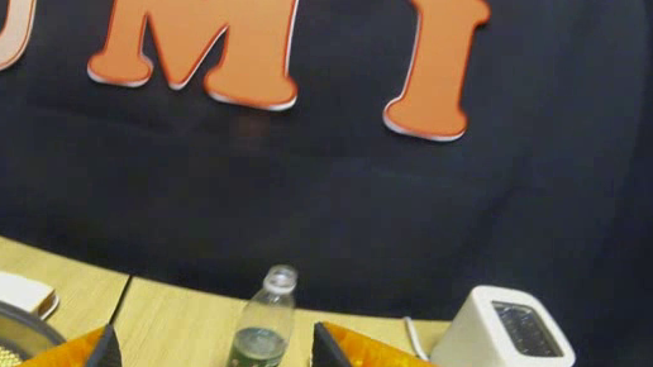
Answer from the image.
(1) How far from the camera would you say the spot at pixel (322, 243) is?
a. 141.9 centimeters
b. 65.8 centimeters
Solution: b. 65.8 centimeters
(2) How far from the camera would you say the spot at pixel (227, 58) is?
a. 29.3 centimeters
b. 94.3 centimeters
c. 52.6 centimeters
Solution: c. 52.6 centimeters
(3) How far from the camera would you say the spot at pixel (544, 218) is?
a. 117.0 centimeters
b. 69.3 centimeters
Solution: b. 69.3 centimeters
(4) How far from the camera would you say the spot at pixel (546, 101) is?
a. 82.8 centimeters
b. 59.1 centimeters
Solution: b. 59.1 centimeters
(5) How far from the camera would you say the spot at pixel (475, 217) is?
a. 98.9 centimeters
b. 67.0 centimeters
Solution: b. 67.0 centimeters
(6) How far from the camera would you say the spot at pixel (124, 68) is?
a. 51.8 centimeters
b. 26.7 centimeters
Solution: a. 51.8 centimeters
